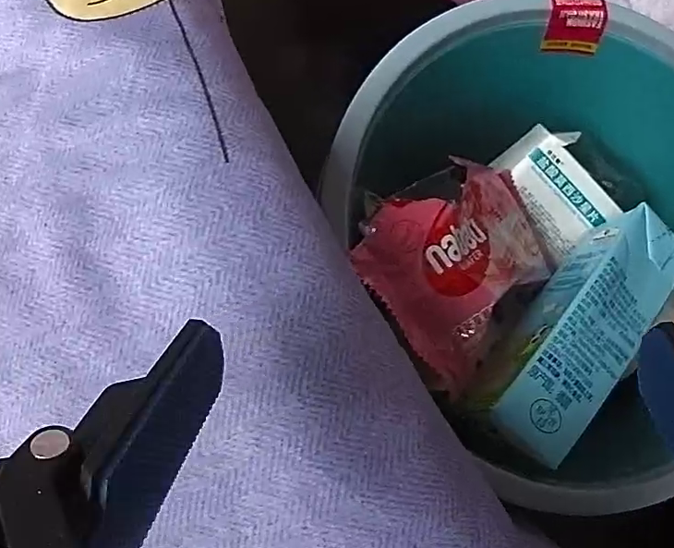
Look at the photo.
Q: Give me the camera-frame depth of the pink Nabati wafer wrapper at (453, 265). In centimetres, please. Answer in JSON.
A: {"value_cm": 21.0}
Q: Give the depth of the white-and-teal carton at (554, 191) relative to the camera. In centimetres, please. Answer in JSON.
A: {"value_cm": 27.2}
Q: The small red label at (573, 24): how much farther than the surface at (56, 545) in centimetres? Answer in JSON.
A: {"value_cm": 17.9}
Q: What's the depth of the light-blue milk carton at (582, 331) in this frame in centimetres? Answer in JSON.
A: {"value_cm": 20.5}
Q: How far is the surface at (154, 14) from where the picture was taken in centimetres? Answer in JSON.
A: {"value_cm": 16.3}
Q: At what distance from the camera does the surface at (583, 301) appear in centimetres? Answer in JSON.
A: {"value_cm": 20.8}
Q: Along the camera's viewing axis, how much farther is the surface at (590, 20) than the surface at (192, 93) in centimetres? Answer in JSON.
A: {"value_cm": 7.7}
